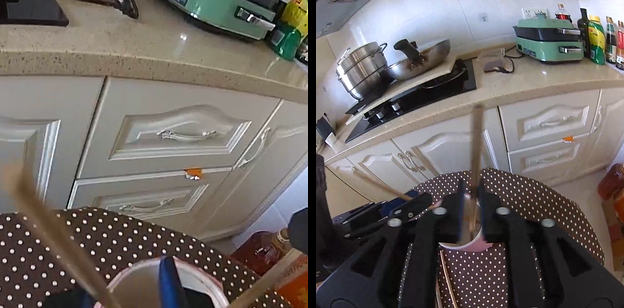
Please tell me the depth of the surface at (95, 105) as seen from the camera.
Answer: 43.9 centimeters.
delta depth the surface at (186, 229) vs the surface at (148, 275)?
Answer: 77.5 centimeters.
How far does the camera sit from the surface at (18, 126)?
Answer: 40.4 centimeters.
